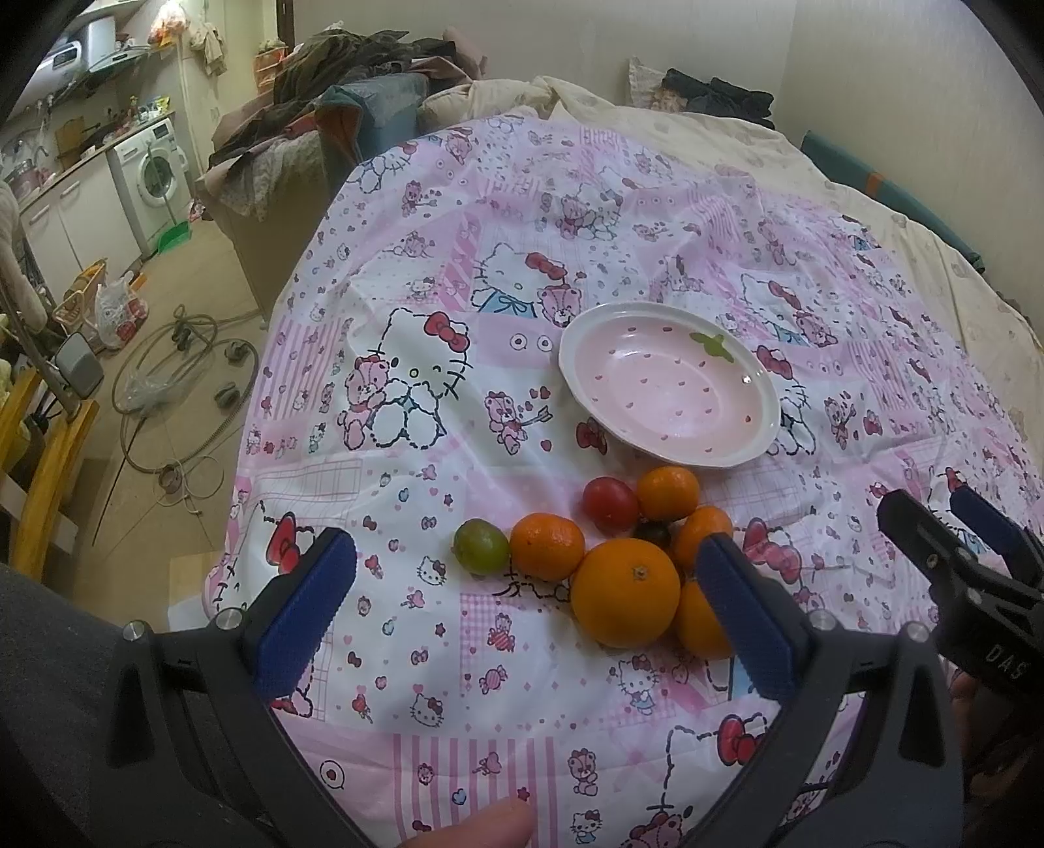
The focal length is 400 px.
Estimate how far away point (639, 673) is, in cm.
18.6
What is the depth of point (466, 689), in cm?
17.2
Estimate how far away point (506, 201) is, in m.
0.443
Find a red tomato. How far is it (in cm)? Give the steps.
Pixel: (611, 505)
Opposite edges: (593, 521), (629, 488)
Span in the image = sqrt((629 - 593)**2 + (521 - 488)**2) = 49 px
Physical span ~ 3.1 cm
Depth = focal length * physical span / span in the image = 400 * 3.1 / 49 = 25.3 cm
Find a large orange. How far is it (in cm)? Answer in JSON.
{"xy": [625, 590], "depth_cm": 19.0}
